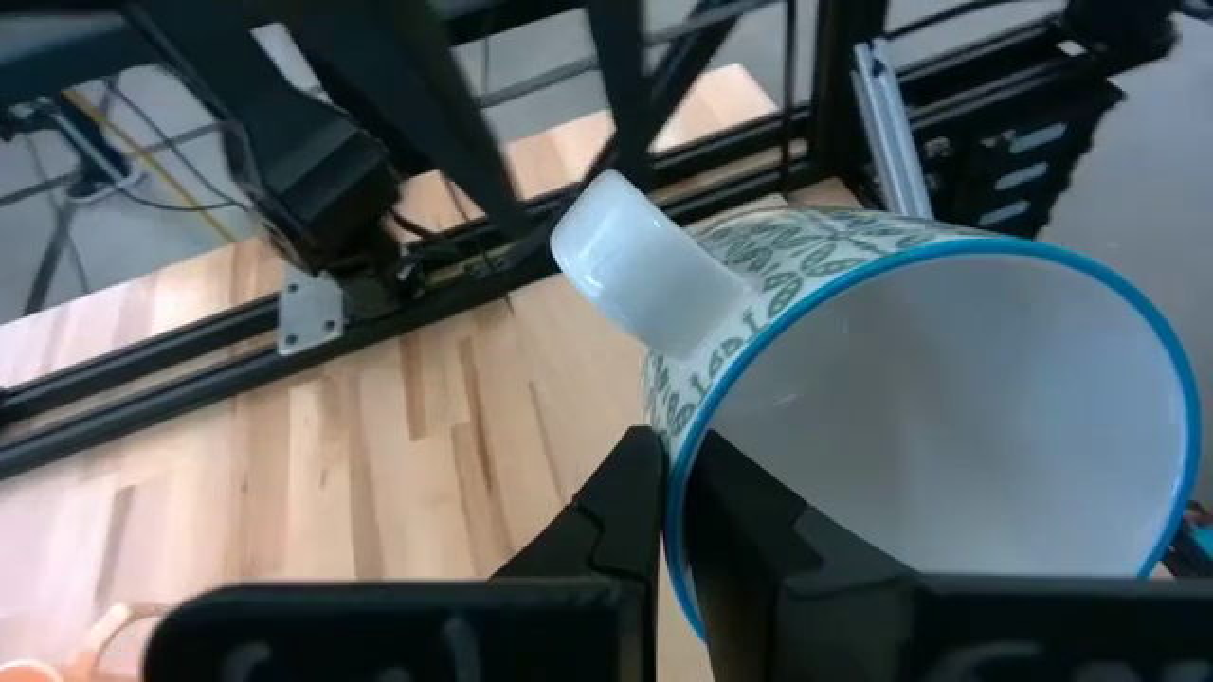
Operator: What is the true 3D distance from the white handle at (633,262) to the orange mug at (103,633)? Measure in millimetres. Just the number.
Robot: 459
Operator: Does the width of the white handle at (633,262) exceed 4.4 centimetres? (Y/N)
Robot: N
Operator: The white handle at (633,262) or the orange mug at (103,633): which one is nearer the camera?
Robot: white handle
